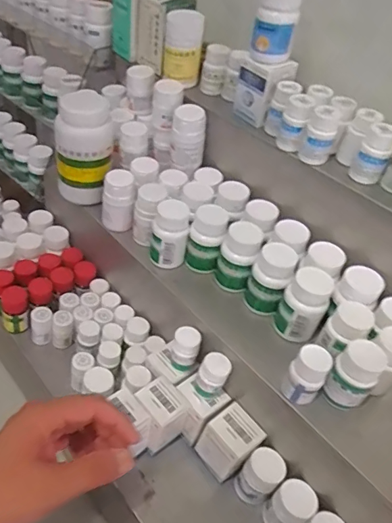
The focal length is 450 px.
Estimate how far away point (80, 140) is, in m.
0.495
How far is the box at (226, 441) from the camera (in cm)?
44.0
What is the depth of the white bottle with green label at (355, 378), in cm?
36.2
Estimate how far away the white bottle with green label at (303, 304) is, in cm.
41.1
